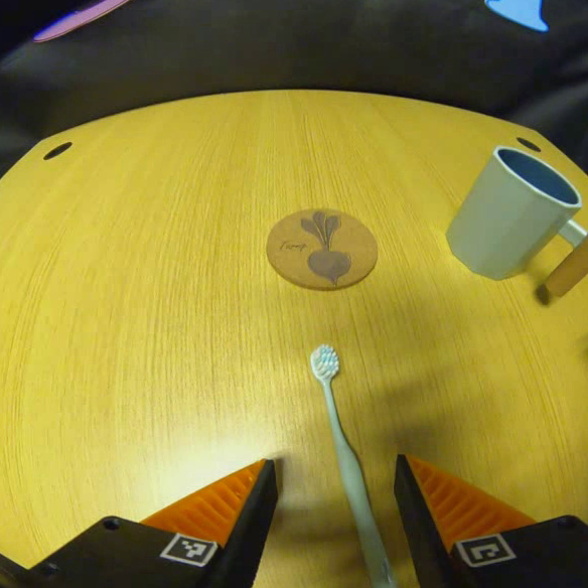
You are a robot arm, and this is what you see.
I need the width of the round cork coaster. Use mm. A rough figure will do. 80 mm
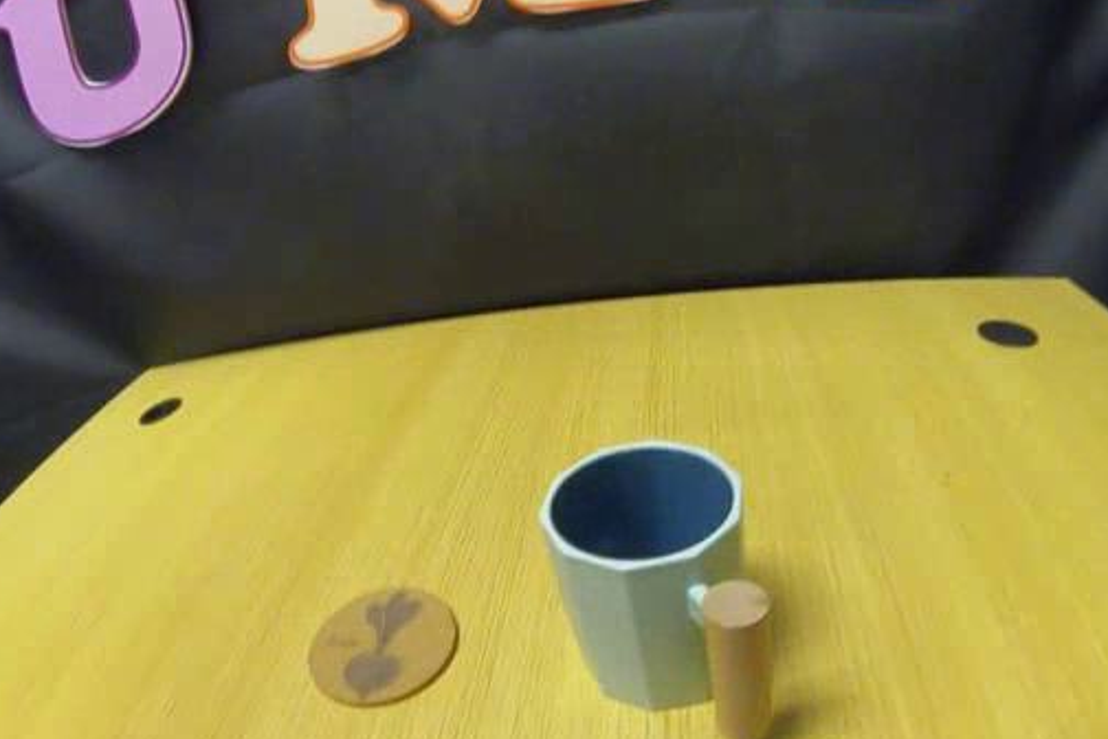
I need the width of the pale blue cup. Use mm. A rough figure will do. 65 mm
